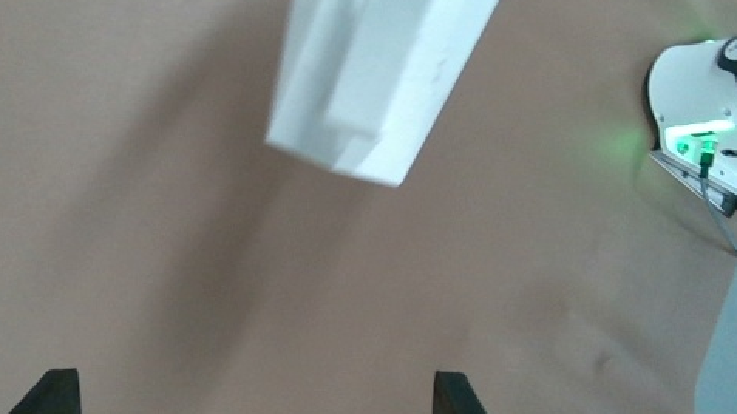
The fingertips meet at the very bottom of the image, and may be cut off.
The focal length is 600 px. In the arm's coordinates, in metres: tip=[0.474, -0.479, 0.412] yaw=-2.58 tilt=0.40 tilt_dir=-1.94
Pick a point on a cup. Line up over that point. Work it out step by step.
Cup: pixel (390, 20)
Where the gripper would land: (142, 312)
Gap right in the image ≈ 0.069 m
Gap up in the image ≈ 0.136 m
Image right, in the arm's axes = (cos(yaw), sin(yaw)) = (cos(-2.58), sin(-2.58)) = (-0.846, -0.533)
Image up, in the arm's axes = (-sin(yaw), cos(yaw)) = (0.533, -0.846)
Move = gap right * image right + gap up * image up = 0.069 * (-0.846, -0.533) + 0.136 * (0.533, -0.846) = (0.014, -0.152) m
Target = tip + move = (0.474, -0.479) + (0.014, -0.152) = (0.488, -0.631) m
Length of the move = sqrt(0.014^2 + (-0.152)^2) = 0.153 m
Lined up before moving (within 0.02 m)? 0.153 >= 0.02, so no
